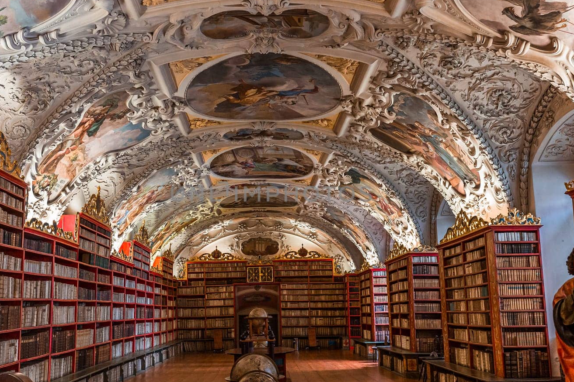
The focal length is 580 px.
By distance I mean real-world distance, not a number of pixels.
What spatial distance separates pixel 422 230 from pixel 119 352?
9539 millimetres

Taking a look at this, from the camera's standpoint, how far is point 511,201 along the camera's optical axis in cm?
1074

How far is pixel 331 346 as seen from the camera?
1080 inches

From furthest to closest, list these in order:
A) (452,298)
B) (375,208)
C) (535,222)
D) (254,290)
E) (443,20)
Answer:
(254,290) → (375,208) → (452,298) → (535,222) → (443,20)

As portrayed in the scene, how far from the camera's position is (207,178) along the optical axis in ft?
60.0

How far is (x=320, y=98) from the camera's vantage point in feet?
39.0

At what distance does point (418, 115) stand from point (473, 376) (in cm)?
484

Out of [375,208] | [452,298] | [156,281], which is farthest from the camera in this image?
[156,281]

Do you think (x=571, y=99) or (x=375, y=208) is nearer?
(x=571, y=99)

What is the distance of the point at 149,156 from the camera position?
1430cm

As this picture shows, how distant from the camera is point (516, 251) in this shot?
10628 millimetres

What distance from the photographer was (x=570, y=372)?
5.41 meters

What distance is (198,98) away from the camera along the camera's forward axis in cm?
1171

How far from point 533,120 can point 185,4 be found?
20.2ft

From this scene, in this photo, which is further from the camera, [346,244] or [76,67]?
[346,244]

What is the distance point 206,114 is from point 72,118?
352 centimetres

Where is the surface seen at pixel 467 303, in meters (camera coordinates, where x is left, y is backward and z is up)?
(-3.73, -12.08, -2.32)

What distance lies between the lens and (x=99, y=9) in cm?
732

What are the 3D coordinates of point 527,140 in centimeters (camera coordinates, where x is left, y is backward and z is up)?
(-421, -1030, 89)

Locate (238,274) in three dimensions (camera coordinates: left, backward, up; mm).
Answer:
(2388, -28389, -4124)

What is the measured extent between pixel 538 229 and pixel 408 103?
326 centimetres

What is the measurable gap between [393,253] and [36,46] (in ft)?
42.9

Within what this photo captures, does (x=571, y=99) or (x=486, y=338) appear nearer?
(x=571, y=99)
